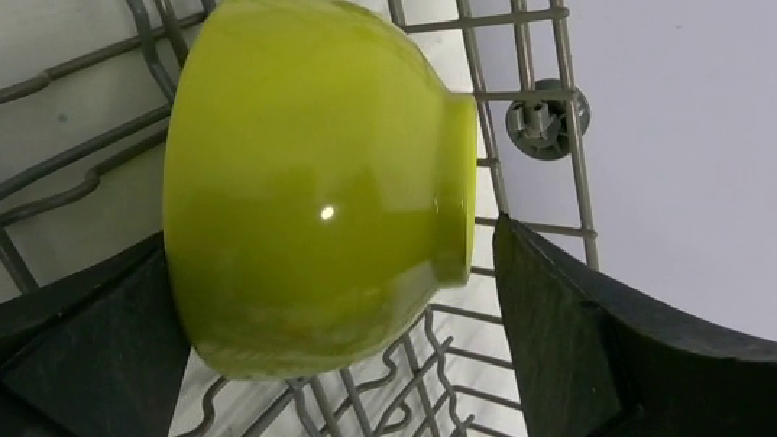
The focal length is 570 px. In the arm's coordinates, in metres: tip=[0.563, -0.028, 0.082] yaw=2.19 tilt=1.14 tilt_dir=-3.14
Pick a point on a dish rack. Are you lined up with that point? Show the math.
Dish rack: at (418, 429)
Where the gripper would land if lowered straight down: (349, 229)
Gap right in the picture ≈ 0.131 m
Gap up in the picture ≈ -0.129 m
Picture right, in the arm's axes = (cos(yaw), sin(yaw)) = (cos(2.19), sin(2.19)) = (-0.580, 0.814)
Picture up, in the arm's axes = (-sin(yaw), cos(yaw)) = (-0.814, -0.580)
Move = gap right × picture right + gap up × picture up = 0.131 × (-0.580, 0.814) + (-0.129) × (-0.814, -0.580) = (0.029, 0.181) m
Target = tip + move = (0.563, -0.028) + (0.029, 0.181) = (0.592, 0.153) m
Length of the move = √(0.029² + 0.181²) = 0.183 m
Lined up (within 0.02 m)? 0.183 ≥ 0.02, so no
